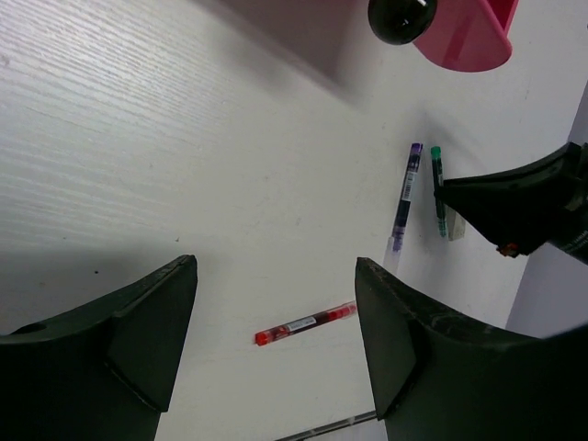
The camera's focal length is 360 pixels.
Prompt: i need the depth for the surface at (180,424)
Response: 258 mm

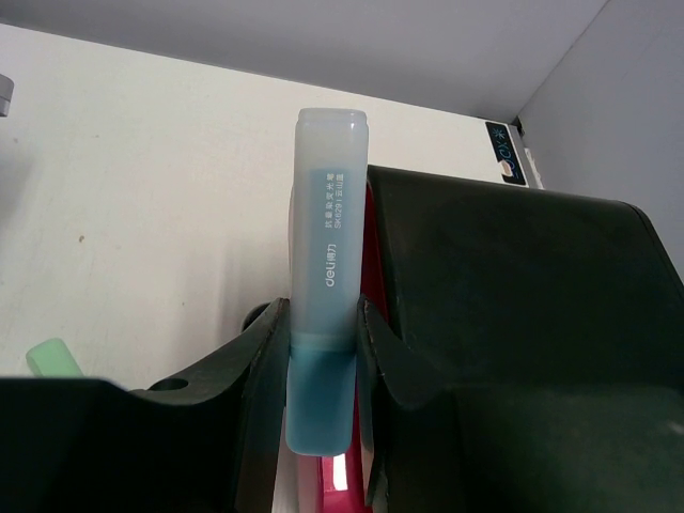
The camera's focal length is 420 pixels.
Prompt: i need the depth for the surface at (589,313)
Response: 211 mm

